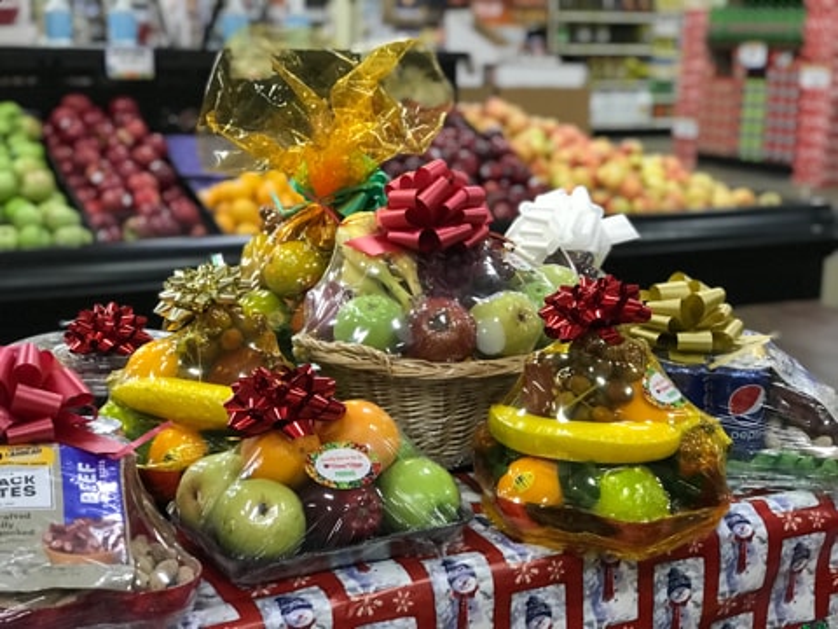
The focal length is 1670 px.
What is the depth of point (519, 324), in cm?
174.2
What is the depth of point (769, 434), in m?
1.789
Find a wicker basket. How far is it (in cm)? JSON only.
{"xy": [418, 392], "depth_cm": 173.5}
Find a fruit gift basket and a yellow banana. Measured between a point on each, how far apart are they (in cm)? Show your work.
Fruit gift basket: at (315, 147), depth ≈ 189.4 cm
Yellow banana: at (583, 437), depth ≈ 158.5 cm
Difference across the image ≈ 41.0 cm
Depth difference = 189.4 - 158.5 = 30.9 cm
Total distance = sqrt(difference across the image^2 + depth difference^2) = sqrt(41.0^2 + 30.9^2) = 51.3 cm
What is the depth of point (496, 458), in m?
1.667
